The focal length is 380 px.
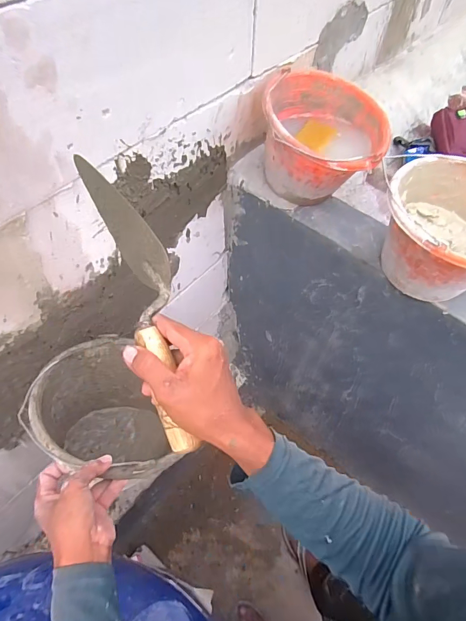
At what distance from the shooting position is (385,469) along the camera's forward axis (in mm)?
1166

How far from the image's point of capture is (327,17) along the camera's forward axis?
77.3 centimetres

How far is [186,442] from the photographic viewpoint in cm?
37.1

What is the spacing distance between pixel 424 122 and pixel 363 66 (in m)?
0.226

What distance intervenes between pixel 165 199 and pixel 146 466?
0.451 m

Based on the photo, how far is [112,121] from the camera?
0.527 m

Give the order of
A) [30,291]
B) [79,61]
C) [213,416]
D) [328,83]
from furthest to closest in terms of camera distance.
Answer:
[328,83] > [30,291] > [79,61] > [213,416]

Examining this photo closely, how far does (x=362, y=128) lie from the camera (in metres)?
0.763

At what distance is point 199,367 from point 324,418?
1017mm

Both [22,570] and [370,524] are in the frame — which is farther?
[22,570]

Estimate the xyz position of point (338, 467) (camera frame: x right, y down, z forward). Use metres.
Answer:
(0.396, 0.589, 1.438)

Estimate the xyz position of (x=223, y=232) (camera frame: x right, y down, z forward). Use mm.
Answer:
(-23, -188, 923)

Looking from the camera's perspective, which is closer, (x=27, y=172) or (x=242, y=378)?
(x=27, y=172)

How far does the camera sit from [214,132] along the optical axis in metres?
0.704

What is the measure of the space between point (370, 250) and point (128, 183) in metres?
0.460

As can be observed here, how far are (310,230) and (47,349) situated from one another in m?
0.545

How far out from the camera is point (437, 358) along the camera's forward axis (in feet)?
2.524

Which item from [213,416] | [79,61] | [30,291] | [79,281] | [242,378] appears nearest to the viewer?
[213,416]

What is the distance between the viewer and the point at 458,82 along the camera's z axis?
46.55 inches

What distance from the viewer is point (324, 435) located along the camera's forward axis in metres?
1.347

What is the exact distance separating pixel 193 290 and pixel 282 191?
13.18 inches

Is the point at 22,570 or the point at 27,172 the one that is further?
the point at 22,570

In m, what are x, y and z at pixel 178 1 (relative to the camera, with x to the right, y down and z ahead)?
(-0.071, -0.407, 0.503)
